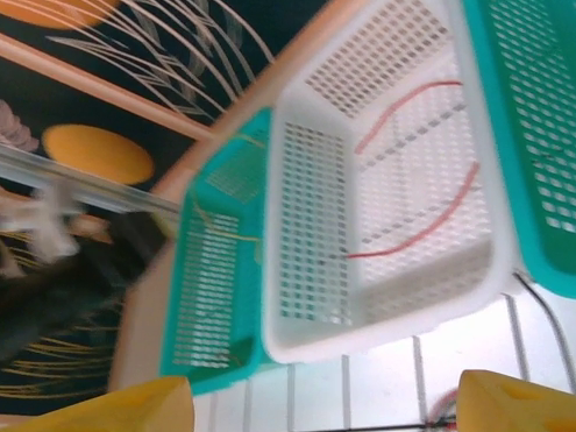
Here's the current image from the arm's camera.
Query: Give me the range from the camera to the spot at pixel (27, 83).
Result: The spot at pixel (27, 83) appears at a camera distance of 673 mm.
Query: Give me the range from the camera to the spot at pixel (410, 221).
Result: The spot at pixel (410, 221) appears at a camera distance of 473 mm.
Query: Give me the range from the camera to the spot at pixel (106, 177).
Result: The spot at pixel (106, 177) appears at a camera distance of 889 mm.
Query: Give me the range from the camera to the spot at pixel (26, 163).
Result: The spot at pixel (26, 163) appears at a camera distance of 826 mm.
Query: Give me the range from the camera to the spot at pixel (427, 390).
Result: The spot at pixel (427, 390) appears at a camera distance of 399 mm.
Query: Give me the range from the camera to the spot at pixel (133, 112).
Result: The spot at pixel (133, 112) appears at a camera distance of 722 mm.
